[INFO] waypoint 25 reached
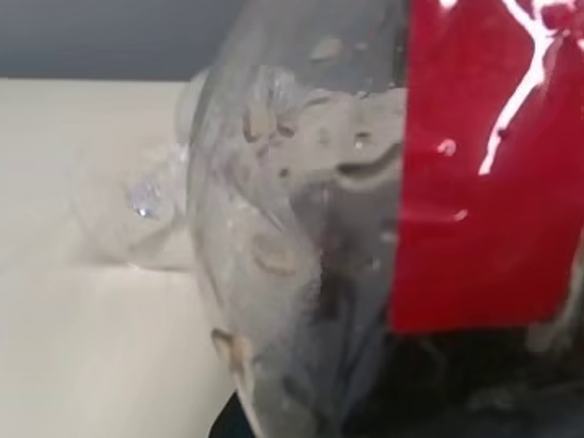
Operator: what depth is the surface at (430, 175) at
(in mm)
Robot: 94 mm
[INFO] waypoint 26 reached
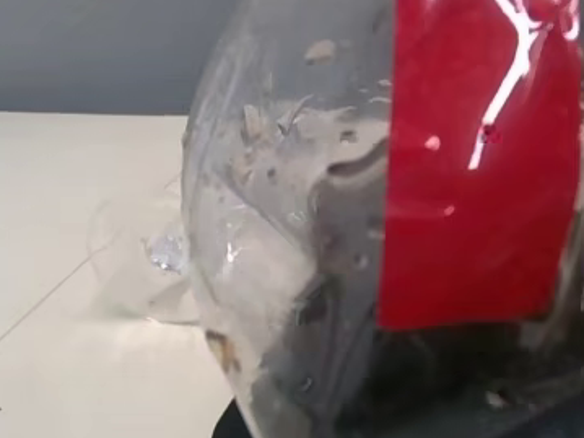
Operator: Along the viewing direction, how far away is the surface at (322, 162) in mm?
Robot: 88 mm
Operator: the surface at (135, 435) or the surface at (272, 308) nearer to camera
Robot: The surface at (272, 308)
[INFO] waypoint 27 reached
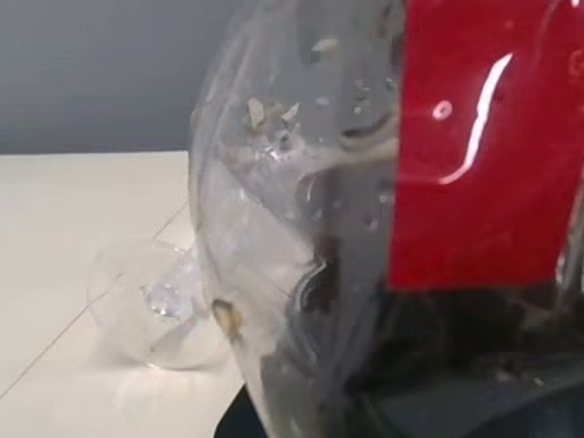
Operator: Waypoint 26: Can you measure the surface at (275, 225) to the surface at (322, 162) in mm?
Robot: 11 mm
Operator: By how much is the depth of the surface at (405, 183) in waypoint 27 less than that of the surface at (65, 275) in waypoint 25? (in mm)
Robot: 237 mm
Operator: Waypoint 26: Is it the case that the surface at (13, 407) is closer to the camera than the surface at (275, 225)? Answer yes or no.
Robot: No
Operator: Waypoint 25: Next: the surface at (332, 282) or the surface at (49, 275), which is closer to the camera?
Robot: The surface at (332, 282)
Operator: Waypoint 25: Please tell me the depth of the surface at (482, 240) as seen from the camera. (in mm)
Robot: 92 mm
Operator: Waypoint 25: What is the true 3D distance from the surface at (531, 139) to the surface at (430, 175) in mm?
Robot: 16 mm
